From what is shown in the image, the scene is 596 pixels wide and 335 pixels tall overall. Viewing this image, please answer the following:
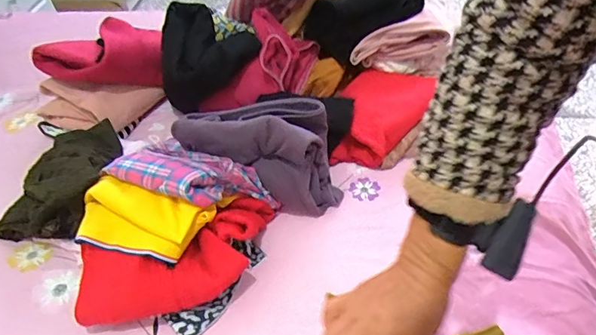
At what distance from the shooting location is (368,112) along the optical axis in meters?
0.724

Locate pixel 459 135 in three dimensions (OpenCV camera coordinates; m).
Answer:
(0.130, -0.026, 0.356)

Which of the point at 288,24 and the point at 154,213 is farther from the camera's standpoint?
the point at 288,24

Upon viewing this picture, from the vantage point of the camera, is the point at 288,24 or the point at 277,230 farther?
the point at 288,24

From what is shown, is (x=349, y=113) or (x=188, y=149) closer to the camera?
(x=188, y=149)

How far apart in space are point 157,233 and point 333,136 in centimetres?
30.9

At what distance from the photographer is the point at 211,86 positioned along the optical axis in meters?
0.776

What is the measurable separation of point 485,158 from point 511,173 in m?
0.035

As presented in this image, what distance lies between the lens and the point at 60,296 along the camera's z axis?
23.53 inches

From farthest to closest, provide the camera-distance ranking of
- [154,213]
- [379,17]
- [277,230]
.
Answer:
[379,17] → [277,230] → [154,213]

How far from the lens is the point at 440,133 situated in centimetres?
36.7

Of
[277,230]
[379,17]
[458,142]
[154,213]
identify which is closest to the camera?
[458,142]

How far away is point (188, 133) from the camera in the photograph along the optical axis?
0.607m

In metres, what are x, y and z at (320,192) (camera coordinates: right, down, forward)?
(0.033, 0.037, 0.666)

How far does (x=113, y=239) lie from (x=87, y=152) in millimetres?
169

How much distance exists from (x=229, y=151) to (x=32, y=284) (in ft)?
1.083

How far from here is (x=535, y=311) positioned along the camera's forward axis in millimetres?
546

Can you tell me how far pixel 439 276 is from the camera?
39.5 centimetres

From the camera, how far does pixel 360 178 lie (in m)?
0.702

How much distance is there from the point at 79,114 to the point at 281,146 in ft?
1.377

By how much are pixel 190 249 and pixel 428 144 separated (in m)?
0.336

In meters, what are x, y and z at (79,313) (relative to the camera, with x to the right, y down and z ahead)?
(-0.262, 0.175, 0.531)

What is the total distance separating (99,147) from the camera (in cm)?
68.8
